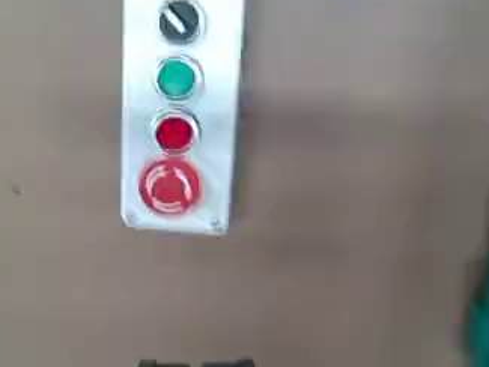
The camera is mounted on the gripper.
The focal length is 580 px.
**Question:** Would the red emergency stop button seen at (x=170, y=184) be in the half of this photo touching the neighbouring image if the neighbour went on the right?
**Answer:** no

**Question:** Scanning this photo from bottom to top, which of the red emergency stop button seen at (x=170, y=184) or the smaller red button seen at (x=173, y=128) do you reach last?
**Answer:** the smaller red button

